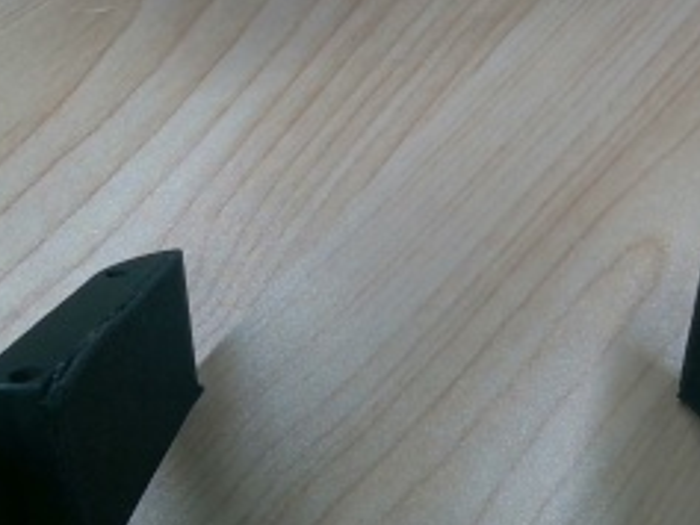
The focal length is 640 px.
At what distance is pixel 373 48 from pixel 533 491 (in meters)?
0.093

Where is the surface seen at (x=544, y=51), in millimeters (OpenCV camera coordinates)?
(41, -45, 134)

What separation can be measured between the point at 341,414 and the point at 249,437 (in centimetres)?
1.5

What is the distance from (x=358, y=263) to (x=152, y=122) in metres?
0.052

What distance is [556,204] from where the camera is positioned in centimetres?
11.7

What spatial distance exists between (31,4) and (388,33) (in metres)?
0.080

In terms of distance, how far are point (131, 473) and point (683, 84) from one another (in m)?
0.124

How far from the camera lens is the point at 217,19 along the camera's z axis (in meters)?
0.143

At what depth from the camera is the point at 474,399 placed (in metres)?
0.100

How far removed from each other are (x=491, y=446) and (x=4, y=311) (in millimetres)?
84

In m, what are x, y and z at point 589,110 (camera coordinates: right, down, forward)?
(0.048, -0.030, 0.126)

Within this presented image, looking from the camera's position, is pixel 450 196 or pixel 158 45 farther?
pixel 158 45

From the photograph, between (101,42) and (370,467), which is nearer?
(370,467)

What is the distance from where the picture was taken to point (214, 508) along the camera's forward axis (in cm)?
9.5

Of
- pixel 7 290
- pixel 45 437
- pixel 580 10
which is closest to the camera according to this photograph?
pixel 45 437

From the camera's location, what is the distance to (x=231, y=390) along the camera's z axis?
10.3cm

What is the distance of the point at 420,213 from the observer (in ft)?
0.383

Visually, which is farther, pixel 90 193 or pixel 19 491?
pixel 90 193

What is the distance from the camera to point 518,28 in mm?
138

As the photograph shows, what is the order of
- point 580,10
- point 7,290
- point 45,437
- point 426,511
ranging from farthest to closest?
point 580,10
point 7,290
point 426,511
point 45,437

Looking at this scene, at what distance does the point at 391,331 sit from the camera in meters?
0.106

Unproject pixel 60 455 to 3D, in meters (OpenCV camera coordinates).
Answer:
(-0.028, 0.019, 0.063)

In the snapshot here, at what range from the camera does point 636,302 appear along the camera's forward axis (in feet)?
0.349
